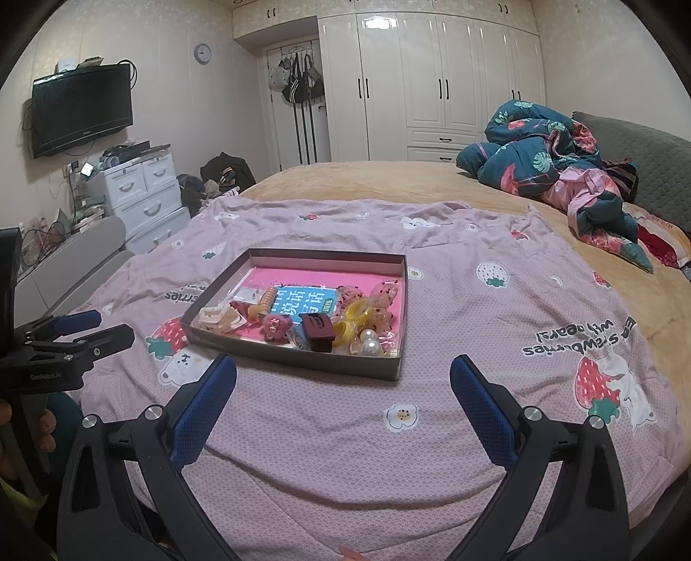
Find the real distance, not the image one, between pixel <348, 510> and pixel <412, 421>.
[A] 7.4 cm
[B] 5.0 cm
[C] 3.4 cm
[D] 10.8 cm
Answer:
D
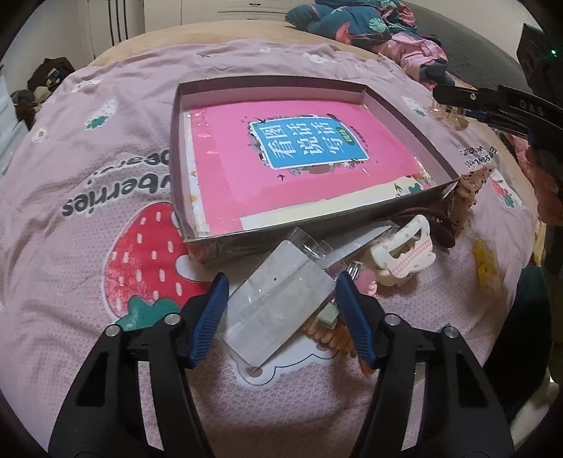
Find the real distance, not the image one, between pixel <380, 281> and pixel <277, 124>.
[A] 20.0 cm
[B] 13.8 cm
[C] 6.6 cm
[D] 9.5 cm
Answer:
A
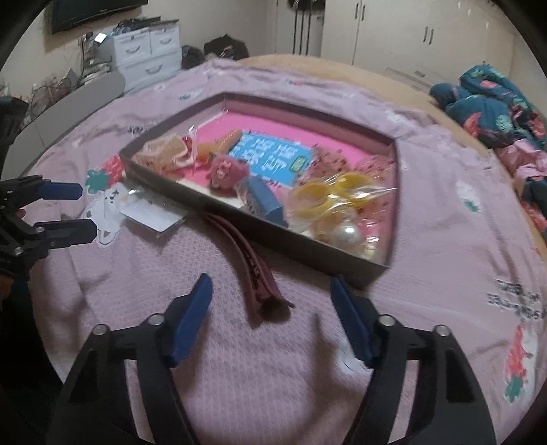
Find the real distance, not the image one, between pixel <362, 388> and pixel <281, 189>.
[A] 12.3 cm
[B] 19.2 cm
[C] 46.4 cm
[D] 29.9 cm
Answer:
B
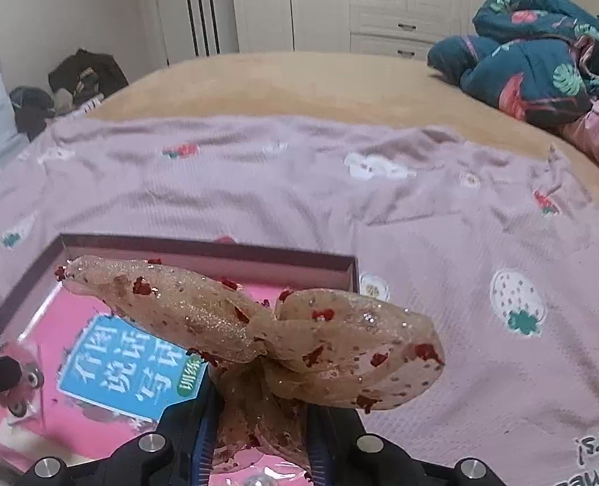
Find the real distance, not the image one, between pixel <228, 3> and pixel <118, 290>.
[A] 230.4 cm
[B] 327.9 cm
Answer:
B
